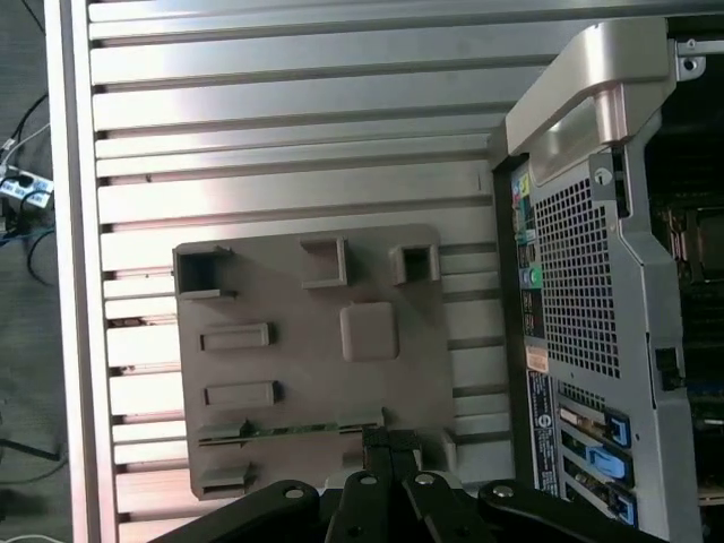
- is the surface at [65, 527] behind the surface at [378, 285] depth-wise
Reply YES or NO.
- YES
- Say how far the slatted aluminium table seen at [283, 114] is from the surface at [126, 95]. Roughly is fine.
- 13cm
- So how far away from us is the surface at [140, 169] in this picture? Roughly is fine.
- 38cm
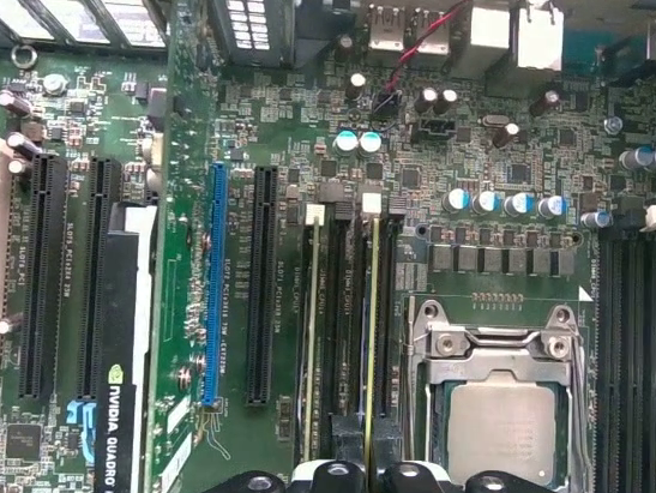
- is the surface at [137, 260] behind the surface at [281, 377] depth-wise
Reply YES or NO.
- NO
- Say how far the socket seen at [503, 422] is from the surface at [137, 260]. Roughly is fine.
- 15cm
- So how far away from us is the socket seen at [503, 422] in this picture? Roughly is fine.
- 18cm
